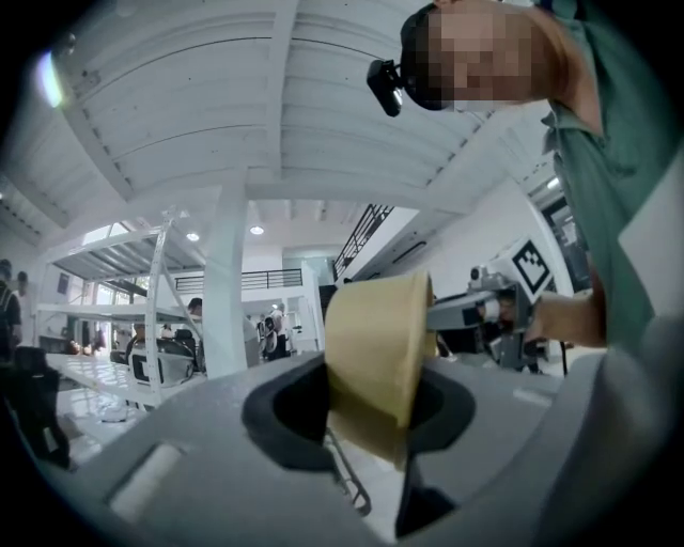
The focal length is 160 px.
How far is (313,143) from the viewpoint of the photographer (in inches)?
50.61

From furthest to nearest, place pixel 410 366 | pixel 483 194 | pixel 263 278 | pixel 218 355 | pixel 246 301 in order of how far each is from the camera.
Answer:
1. pixel 263 278
2. pixel 246 301
3. pixel 483 194
4. pixel 218 355
5. pixel 410 366

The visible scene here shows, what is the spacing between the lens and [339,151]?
1411mm

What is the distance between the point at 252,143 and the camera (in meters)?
1.128

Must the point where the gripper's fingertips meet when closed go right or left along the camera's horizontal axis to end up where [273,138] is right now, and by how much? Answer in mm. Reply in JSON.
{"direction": "left", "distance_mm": 610}

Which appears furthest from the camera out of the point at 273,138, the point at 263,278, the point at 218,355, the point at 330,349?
the point at 263,278

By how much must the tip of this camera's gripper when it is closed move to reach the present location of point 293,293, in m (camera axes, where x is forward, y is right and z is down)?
(5.299, -1.893, 0.667)

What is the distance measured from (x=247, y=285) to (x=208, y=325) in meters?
5.364

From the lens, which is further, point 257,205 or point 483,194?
point 257,205

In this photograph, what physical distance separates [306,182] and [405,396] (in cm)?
178.9

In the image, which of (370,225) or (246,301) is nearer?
(370,225)

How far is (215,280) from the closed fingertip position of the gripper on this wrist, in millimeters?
1285

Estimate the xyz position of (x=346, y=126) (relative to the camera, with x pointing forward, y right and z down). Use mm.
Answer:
(1171, -9, -1328)

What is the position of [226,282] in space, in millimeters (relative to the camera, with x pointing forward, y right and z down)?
(990, -865, 72)

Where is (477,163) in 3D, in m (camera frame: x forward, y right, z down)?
(1.564, 1.726, -1.453)

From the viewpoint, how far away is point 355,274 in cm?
507.0

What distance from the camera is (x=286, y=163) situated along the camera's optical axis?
143.0cm

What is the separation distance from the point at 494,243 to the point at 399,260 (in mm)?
2316

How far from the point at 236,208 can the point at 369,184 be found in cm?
141.3

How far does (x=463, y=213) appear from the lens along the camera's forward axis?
7.764 feet

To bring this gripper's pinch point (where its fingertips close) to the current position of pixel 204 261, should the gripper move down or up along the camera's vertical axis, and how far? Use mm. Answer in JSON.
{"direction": "up", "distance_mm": 144}

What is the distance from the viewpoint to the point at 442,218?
2.893m

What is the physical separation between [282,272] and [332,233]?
98.43 inches

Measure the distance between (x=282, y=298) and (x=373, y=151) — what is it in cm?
501.2

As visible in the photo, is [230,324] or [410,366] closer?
[410,366]

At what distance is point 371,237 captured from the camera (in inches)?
152.57

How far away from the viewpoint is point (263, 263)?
5.805 meters
